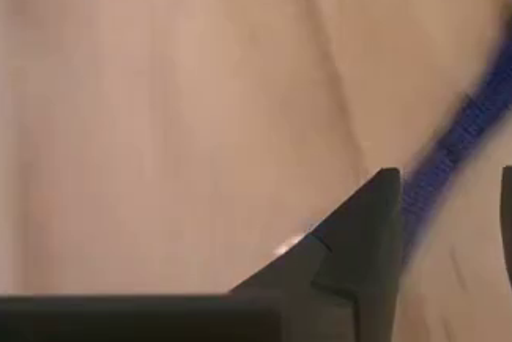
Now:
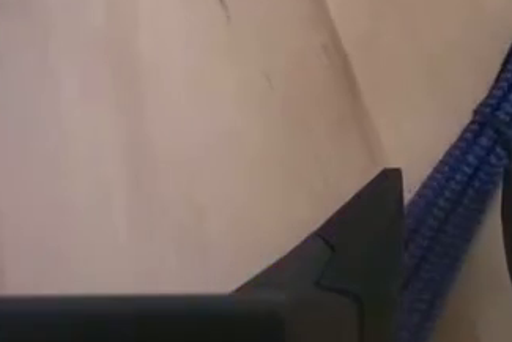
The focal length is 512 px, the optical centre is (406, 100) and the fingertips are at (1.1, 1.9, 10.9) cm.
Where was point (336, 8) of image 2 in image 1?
[335, 53]
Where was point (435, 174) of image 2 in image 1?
[407, 184]
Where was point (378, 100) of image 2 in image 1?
[363, 127]
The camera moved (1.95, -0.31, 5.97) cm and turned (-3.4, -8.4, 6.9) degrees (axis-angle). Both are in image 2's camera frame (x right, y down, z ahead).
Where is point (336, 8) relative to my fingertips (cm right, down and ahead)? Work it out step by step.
In image 1: (335, 53)
Lens distortion: small
Without the rotation = (335, 53) rotated by (3.4, 8.4, -6.9) degrees = (403, 27)
Parallax in x = 403 - 336 = 67 px
Pixels from centre = 403 - 406 = -3 px
Depth = (focal length · move right - pixels from centre · move ahead) / parallax = (512 · 1.95 - (-3) · 5.97) / 67 = (998.4 - (-17.91)) / 67 = 1016.31 / 67 = 15.2 cm
Right of the camera = (x - centre x) · depth / focal length = (336 - 406) · 15.2 / 512 = -2.1 cm
Down from the camera = (y - centre y) · depth / focal length = (8 - 100) · 15.2 / 512 = -2.7 cm
Offset = (right, down, depth) - fingertips = (-2.1, -2.7, 15.2) - (1.1, 1.9, 10.9) = (-3.2, -4.6, 4.3) cm
Would closing now pinch that exact spot? no
